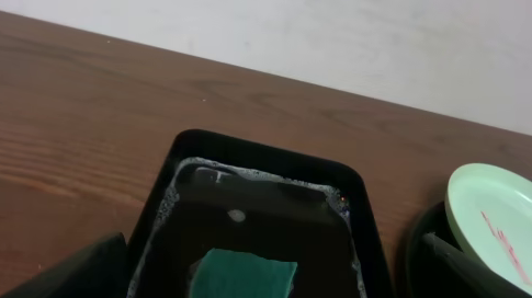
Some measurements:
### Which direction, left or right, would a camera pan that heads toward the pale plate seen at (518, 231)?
right

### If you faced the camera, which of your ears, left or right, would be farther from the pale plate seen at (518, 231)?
right

